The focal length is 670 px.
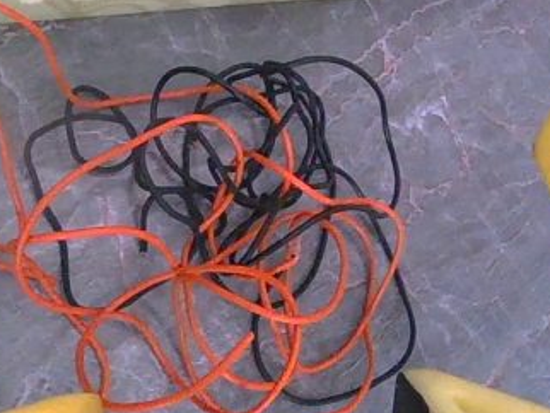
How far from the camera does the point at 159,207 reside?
19.9 centimetres

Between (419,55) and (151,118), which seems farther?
(419,55)

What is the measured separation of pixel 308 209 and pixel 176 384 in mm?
68

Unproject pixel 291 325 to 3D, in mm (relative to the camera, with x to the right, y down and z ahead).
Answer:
(5, 35, 206)

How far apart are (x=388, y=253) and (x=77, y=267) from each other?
0.10m

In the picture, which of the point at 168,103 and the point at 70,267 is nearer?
the point at 70,267

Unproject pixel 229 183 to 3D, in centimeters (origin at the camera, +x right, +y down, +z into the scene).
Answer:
(-1.3, -0.7, 19.2)

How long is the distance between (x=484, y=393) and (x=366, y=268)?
0.462 ft

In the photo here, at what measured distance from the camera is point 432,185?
24.7 cm

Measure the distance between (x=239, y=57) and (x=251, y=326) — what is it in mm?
88

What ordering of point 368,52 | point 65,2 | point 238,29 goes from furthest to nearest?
1. point 368,52
2. point 238,29
3. point 65,2

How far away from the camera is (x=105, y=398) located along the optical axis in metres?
0.18

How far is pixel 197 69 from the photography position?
20.9 centimetres

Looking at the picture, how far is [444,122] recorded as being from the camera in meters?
0.26

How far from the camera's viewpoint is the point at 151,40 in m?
0.21

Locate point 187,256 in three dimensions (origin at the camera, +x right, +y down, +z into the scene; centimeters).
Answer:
(-2.6, 1.5, 19.7)

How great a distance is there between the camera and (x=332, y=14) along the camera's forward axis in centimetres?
24.3

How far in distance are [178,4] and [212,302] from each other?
9.2 centimetres

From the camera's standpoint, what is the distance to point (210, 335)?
0.651ft

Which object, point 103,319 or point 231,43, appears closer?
point 103,319

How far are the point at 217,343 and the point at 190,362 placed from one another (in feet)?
0.03

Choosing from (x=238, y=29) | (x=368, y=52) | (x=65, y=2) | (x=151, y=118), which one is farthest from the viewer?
(x=368, y=52)

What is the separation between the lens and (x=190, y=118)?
19.7 centimetres
